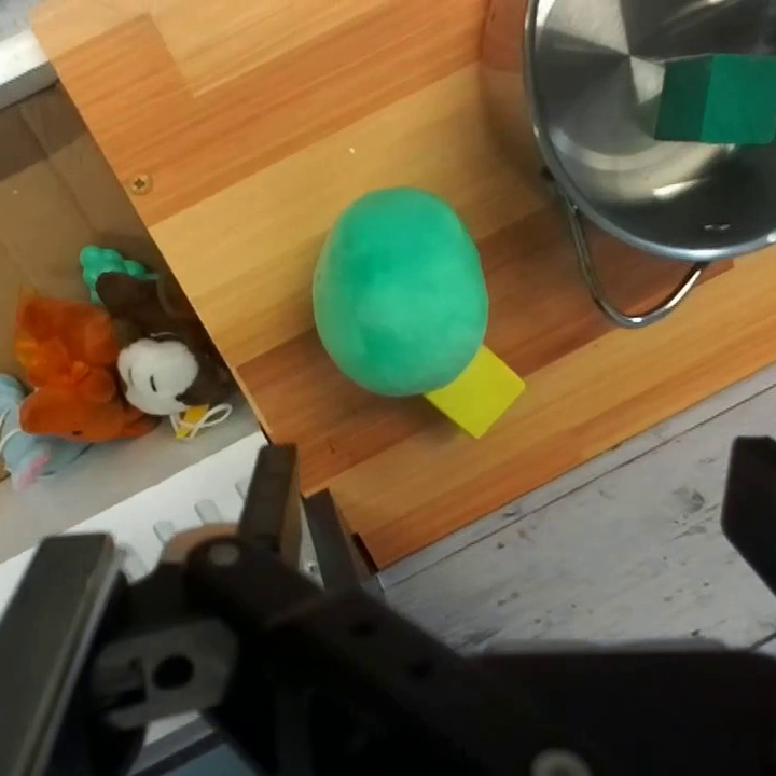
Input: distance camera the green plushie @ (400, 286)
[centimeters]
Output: Its depth is about 23.8 centimeters.
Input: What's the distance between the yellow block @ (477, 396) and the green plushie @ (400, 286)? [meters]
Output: Best guess: 0.069 meters.
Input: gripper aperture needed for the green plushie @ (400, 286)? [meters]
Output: 0.057 meters
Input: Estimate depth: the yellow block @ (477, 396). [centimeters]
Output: It's roughly 29.0 centimeters from the lens.
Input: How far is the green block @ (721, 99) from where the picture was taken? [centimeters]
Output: 25.9 centimeters, roughly.
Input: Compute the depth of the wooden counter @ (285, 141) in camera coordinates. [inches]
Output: I'd estimate 10.8 inches.
